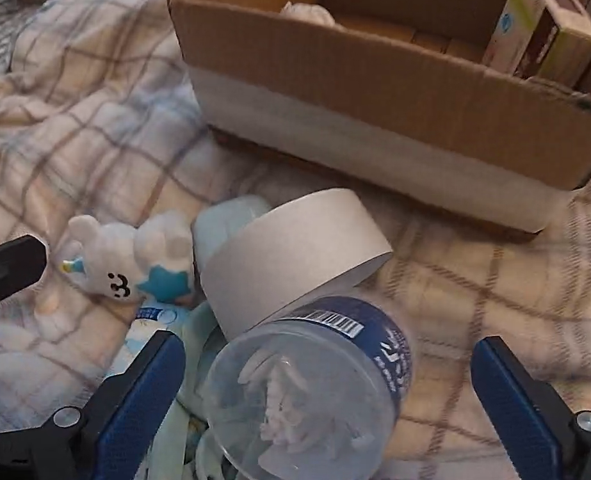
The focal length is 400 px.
Compute the depth difference, the surface at (460, 302) minus the surface at (254, 384).
=> 5.6 centimetres
Looking at this photo, what's the depth of the surface at (487, 441)?
=> 15.1 centimetres
what is distance of the surface at (396, 32) to the camera
=> 29.9 centimetres
